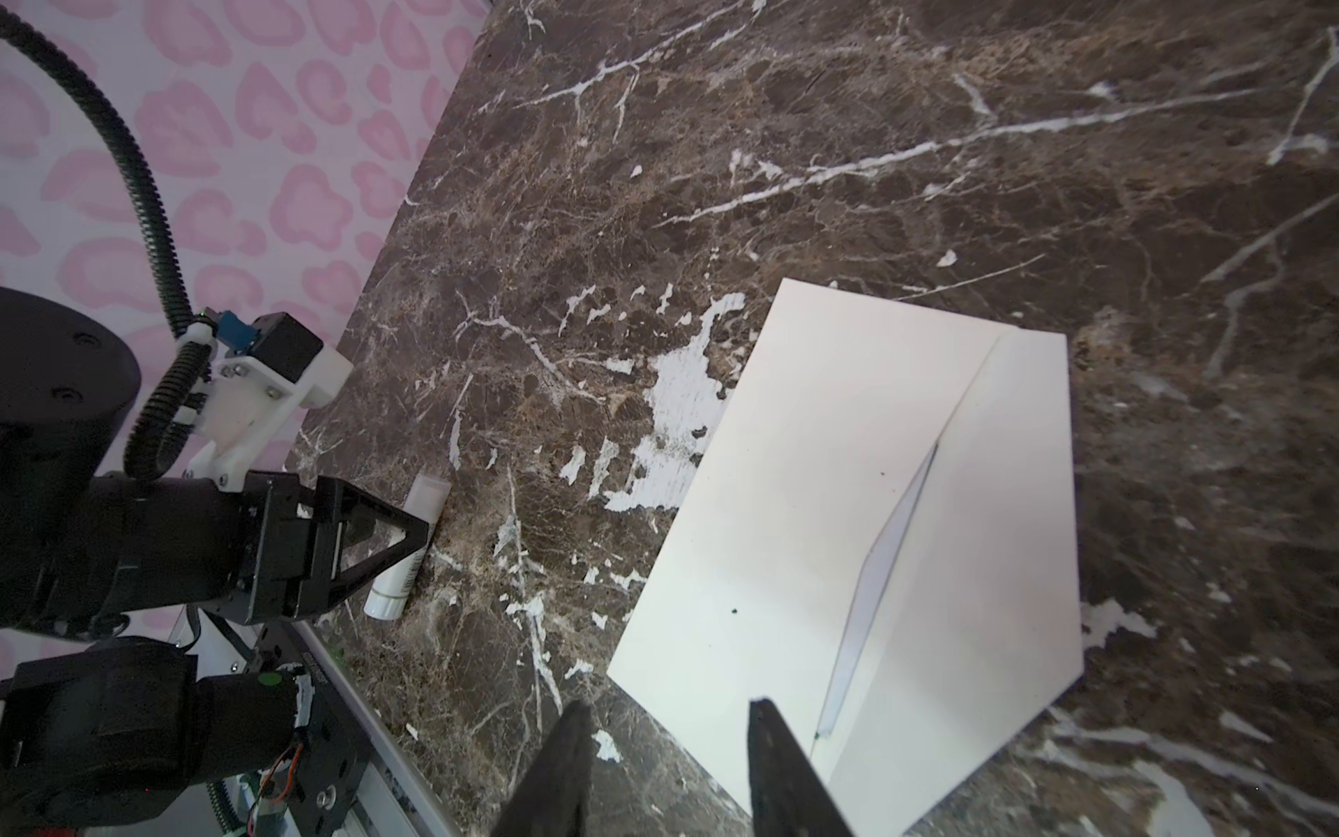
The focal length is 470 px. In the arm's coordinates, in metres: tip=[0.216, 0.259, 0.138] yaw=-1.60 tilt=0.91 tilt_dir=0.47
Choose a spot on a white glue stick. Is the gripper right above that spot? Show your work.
White glue stick: at (425, 501)
Where the gripper would land: (821, 627)
Offset right in the picture: about -0.279 m
Offset up in the picture: about 0.072 m
Picture right, in the arm's axes = (cos(yaw), sin(yaw)) = (cos(-1.60), sin(-1.60)) = (-0.029, -1.000)
Picture up, in the arm's axes = (-sin(yaw), cos(yaw)) = (1.000, -0.029)
Move = offset right * picture right + offset up * picture up = -0.279 * (-0.029, -1.000) + 0.072 * (1.000, -0.029) = (0.080, 0.277) m
Goal = tip + move = (0.216, 0.259) + (0.080, 0.277) = (0.296, 0.536) m
Length of the move = sqrt(0.080^2 + 0.277^2) = 0.288 m
Lined up (within 0.02 m)? 0.288 >= 0.02, so no
